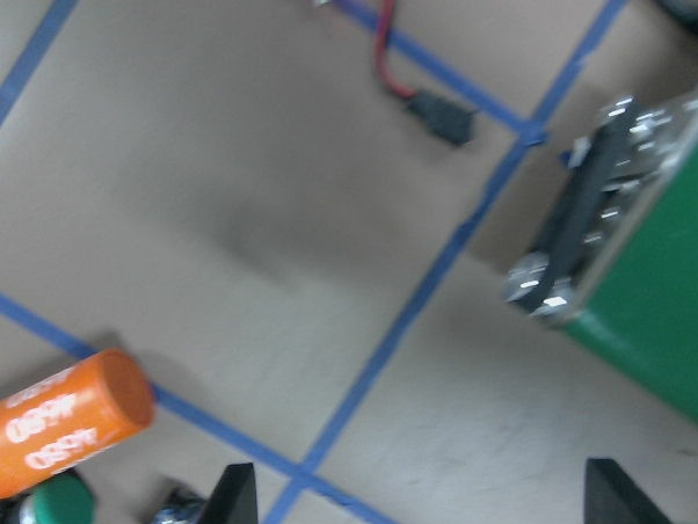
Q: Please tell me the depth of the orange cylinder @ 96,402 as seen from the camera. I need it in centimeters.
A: about 25.6 cm
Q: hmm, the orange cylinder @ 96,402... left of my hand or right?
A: left
